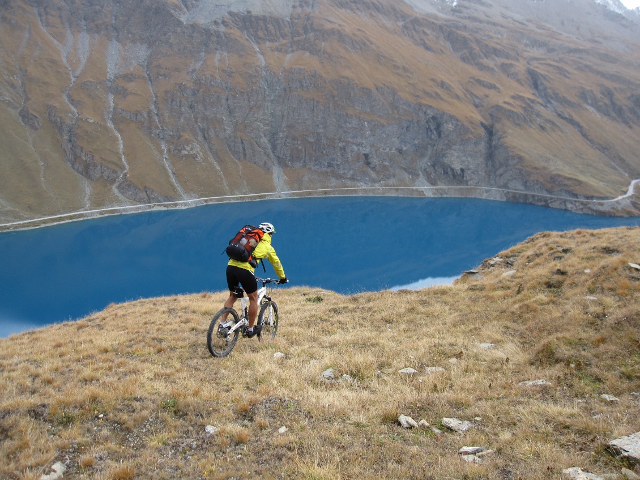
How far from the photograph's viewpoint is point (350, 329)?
11.3m

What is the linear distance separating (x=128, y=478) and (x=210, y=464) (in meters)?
0.87

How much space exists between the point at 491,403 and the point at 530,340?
3431 mm

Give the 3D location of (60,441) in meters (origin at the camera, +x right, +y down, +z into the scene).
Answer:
(-3.12, 2.42, 4.73)

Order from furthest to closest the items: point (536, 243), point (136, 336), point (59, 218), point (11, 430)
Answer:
point (59, 218)
point (536, 243)
point (136, 336)
point (11, 430)

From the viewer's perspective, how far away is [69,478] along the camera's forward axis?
4.23m

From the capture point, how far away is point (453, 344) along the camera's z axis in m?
9.27

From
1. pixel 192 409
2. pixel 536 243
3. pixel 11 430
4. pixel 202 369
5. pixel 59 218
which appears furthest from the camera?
pixel 59 218

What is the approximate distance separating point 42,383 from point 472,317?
10106 mm

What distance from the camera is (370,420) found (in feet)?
18.5

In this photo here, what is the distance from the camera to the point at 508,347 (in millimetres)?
8469

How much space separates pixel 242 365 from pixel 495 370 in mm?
5057

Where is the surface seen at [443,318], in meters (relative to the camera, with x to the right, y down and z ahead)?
(3.68, 2.33, 11.71)

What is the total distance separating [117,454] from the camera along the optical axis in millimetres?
4699

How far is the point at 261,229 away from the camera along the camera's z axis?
29.2 ft

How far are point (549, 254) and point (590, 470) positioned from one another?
1297cm

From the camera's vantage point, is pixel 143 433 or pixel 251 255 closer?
pixel 143 433

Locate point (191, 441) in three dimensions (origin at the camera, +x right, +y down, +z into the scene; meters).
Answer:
(-1.69, 2.64, 5.13)

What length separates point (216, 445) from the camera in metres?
5.05

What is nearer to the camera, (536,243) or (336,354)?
(336,354)

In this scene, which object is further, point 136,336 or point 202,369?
point 136,336

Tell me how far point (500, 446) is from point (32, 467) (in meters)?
5.31

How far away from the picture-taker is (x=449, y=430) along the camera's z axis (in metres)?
5.39
